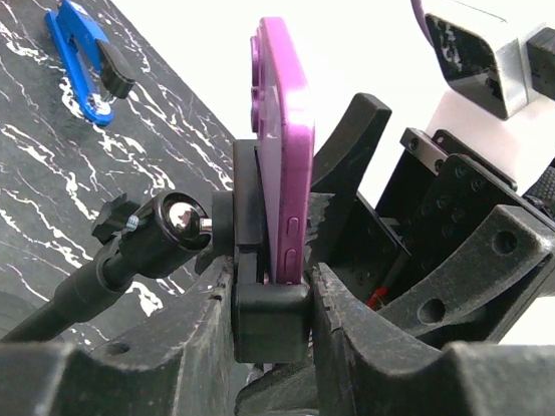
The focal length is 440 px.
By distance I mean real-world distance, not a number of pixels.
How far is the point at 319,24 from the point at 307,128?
1.933 ft

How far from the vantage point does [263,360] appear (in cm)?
13.0

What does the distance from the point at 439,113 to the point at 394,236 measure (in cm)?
6.1

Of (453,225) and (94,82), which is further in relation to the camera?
(94,82)

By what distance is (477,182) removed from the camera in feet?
0.540

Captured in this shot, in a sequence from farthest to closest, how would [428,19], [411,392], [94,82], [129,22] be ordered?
[129,22]
[94,82]
[428,19]
[411,392]

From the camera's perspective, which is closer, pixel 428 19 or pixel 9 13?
pixel 428 19

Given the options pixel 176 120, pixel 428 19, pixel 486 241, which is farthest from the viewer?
pixel 176 120

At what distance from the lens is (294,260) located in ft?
0.390

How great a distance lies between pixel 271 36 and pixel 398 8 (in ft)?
1.853

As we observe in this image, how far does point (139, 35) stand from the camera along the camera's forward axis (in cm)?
64.2

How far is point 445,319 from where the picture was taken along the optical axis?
0.478ft

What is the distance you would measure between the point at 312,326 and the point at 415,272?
0.286 feet

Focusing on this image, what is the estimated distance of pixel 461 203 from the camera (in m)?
0.174

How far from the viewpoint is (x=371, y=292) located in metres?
0.217

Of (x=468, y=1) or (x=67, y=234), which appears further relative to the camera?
(x=67, y=234)

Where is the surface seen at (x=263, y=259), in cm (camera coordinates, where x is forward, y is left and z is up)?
(13.4, 0.4, -1.6)

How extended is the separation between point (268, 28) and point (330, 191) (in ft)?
0.377

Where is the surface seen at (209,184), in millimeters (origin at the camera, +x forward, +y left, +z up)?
(571, 89, 30)

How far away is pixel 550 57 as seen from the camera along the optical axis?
140 mm

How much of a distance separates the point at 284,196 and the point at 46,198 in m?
0.321

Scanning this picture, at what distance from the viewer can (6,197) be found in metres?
0.335

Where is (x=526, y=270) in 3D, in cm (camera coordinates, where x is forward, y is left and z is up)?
(13.5, -7.9, -2.0)
